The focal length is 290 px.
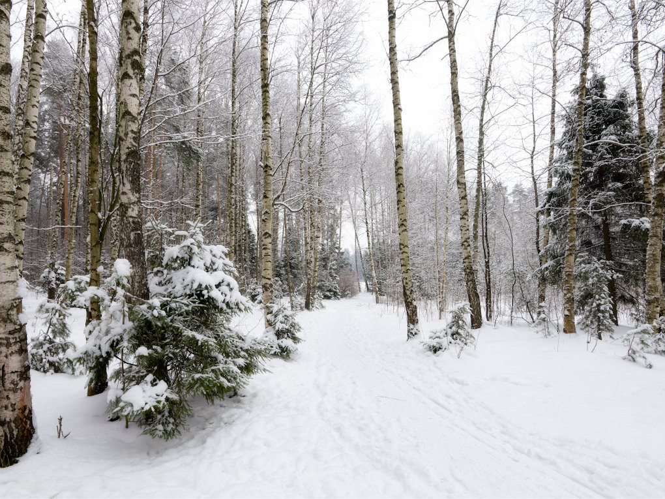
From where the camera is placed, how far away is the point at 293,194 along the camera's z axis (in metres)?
12.4

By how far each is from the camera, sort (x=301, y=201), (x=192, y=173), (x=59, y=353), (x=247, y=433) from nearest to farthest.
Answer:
(x=247, y=433), (x=59, y=353), (x=301, y=201), (x=192, y=173)

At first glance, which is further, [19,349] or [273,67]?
[273,67]

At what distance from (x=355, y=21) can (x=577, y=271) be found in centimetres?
1053

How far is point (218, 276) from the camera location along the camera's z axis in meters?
3.35

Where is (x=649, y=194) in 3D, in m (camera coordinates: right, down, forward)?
(7.31, -1.27, 6.60)

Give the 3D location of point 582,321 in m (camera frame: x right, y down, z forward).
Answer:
(6.07, 1.73, 6.94)

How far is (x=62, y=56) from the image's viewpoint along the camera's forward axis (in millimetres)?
7079

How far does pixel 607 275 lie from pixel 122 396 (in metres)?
9.28

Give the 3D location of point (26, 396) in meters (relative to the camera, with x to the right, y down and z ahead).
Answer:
(-2.65, 1.27, 2.51)

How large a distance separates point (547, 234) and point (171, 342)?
39.5 ft

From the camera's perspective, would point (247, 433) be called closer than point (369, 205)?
Yes

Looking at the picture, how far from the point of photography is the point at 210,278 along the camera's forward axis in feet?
10.5

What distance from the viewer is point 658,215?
16.6 feet

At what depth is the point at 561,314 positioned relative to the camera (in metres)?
10.6

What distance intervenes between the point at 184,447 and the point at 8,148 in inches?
125

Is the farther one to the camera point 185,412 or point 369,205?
point 369,205

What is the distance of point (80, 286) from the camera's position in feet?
10.5

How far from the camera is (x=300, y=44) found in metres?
11.8

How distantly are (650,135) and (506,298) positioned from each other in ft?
40.6

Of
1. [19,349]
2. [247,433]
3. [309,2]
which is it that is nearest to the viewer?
[19,349]

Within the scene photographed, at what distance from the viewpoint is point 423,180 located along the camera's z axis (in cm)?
2013

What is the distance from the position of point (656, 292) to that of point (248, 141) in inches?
653
